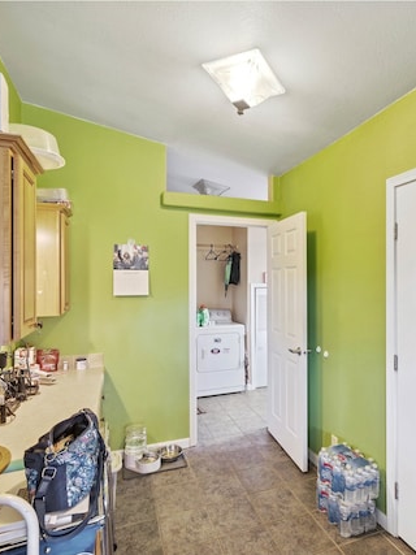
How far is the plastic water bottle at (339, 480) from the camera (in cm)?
208.6
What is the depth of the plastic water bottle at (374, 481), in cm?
209.0
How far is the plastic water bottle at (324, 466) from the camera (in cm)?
220.7
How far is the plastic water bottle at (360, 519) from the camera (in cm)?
205.1
